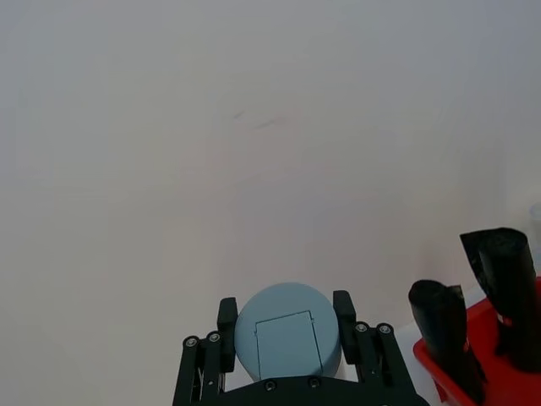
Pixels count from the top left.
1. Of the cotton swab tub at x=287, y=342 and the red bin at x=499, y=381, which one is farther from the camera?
red bin
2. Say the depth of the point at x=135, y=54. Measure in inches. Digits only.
13.0
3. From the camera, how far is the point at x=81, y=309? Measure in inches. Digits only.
15.0
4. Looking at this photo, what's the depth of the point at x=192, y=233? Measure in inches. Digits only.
15.2
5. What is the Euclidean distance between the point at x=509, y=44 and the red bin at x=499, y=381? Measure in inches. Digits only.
16.0
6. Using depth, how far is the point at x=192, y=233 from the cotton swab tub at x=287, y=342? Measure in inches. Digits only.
9.8
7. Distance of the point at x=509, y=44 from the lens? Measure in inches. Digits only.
16.5
